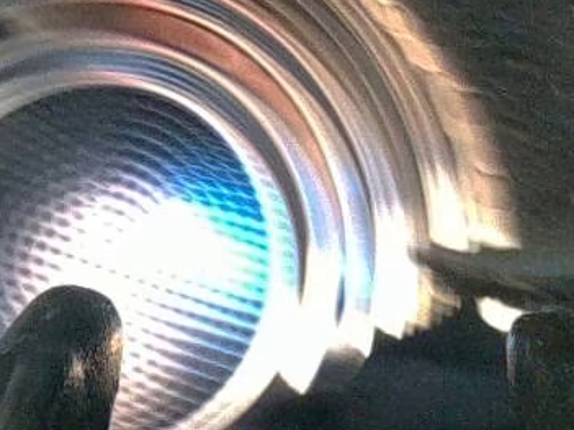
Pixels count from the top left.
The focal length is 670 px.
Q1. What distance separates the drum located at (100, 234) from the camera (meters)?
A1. 0.510 m

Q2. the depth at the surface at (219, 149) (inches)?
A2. 20.6 in

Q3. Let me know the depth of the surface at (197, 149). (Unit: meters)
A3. 0.523 m

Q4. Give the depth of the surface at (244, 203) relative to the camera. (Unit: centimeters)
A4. 51.8 cm

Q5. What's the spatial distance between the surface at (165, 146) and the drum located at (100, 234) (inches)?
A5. 3.4 in

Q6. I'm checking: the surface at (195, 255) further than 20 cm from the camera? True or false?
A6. true

